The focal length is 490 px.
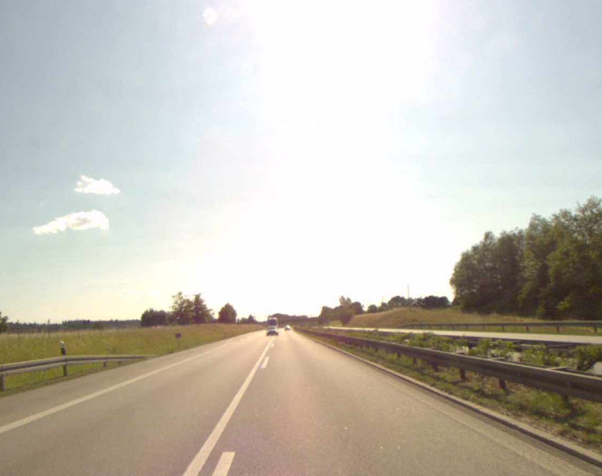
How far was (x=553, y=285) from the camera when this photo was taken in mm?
71594

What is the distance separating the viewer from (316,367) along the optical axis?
691 inches

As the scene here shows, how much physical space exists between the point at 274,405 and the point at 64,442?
13.6 ft

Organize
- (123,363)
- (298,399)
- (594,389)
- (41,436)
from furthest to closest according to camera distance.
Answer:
(123,363) → (298,399) → (41,436) → (594,389)

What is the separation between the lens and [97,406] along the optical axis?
10160 mm

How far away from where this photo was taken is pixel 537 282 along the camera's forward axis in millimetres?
76136

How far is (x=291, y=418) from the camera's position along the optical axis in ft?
26.8

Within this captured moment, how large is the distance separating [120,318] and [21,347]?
20.2 m

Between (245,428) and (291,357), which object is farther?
(291,357)

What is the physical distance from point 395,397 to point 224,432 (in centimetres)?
441

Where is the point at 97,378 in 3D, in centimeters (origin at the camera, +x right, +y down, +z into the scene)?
(-722, 491, 1617)

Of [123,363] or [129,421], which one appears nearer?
[129,421]

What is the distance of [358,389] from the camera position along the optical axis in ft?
37.6

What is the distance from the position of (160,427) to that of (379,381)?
273 inches

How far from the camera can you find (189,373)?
55.4 feet

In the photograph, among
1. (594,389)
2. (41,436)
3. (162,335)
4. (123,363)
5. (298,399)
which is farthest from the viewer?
(162,335)

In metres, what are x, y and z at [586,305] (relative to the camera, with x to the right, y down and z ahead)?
(36.08, 9.00, 64.81)

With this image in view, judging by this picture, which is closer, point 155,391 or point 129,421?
point 129,421

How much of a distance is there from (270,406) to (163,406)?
2372 millimetres

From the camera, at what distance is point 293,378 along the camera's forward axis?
47.6 ft

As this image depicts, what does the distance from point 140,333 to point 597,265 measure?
60.9 m

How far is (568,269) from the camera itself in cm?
6901

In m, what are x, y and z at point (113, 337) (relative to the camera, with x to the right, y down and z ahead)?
(-15.07, 7.95, 37.43)
